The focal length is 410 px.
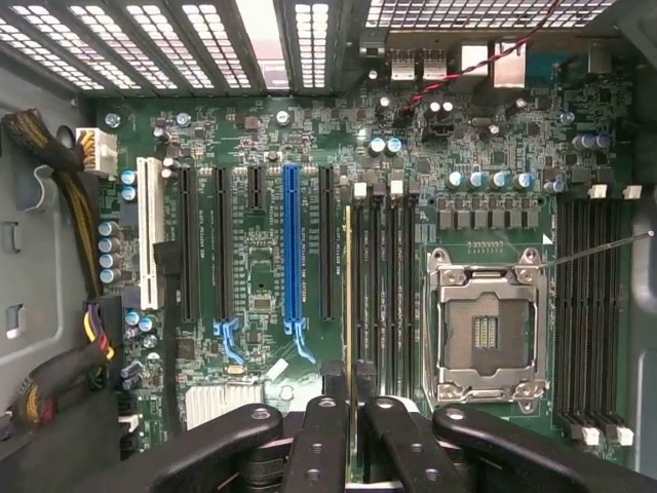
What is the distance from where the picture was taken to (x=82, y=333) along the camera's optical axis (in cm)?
23.4

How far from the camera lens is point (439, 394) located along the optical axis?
0.24 metres

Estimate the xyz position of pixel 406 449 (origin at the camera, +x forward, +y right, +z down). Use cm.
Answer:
(8.5, 1.7, 4.2)

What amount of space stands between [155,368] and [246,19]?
19.8 centimetres

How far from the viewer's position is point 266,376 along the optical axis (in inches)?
9.67

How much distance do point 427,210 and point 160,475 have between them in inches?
7.95

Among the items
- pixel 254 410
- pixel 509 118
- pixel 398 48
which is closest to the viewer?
pixel 254 410

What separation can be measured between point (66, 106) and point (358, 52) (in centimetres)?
16.4

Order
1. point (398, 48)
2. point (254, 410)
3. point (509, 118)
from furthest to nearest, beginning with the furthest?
point (509, 118) > point (398, 48) > point (254, 410)

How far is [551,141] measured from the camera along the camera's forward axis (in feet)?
0.80

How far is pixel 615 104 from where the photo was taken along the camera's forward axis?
24.3 centimetres

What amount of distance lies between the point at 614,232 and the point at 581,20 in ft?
0.40

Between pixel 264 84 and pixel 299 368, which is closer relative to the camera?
pixel 264 84

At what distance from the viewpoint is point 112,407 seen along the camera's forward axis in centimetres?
21.7

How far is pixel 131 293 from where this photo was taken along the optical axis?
23.8 cm

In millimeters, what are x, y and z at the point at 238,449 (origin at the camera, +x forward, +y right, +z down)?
(91, -20, 45)

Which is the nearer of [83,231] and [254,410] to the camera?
[254,410]

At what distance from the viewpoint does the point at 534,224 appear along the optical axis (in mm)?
238

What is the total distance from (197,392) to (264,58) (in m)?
0.19

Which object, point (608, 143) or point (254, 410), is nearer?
point (254, 410)

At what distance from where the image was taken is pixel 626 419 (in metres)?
0.25

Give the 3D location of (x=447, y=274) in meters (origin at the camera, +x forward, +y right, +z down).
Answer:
(0.238, 0.071, 0.014)

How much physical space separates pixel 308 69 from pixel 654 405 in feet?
0.90
